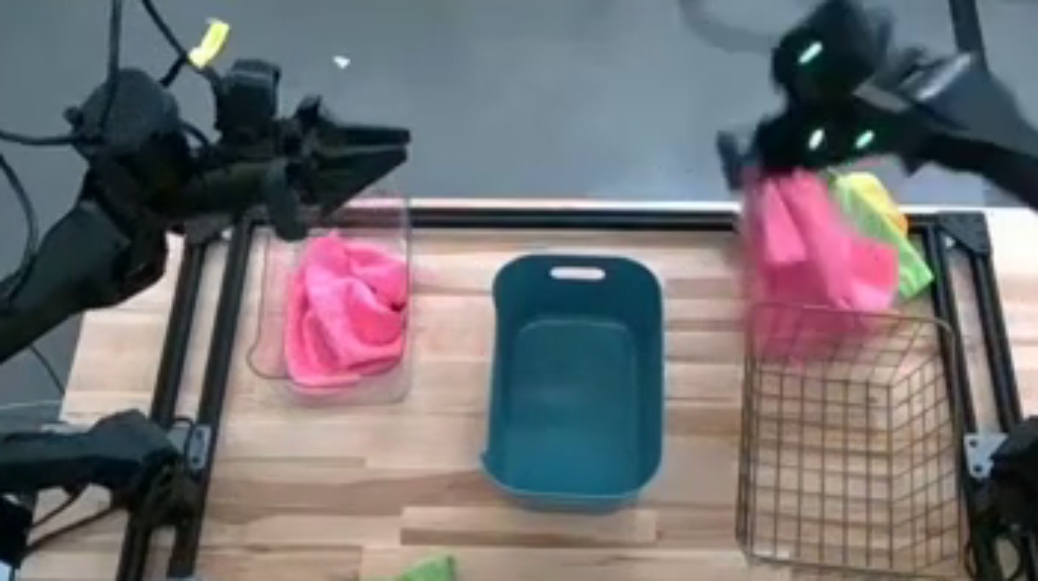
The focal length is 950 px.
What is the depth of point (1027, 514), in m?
0.93
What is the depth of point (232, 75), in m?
0.69
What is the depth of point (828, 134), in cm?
80.6
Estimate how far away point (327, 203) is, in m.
0.73
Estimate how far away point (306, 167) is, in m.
0.70
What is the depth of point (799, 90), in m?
0.82
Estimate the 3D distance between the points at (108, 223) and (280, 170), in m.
0.16
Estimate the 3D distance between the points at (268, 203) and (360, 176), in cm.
8.4
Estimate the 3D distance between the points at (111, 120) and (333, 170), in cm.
15.6
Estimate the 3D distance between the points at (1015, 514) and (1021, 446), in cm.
7.9
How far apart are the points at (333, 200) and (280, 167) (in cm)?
6.8
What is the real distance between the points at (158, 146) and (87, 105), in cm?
5.5
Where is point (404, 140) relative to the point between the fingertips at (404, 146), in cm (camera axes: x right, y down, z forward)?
-0.3, -0.9, 1.6
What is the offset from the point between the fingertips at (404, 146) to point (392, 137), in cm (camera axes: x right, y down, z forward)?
-1.2, -1.1, 1.4
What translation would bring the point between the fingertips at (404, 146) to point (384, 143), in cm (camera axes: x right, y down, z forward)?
-2.0, -0.6, 1.7
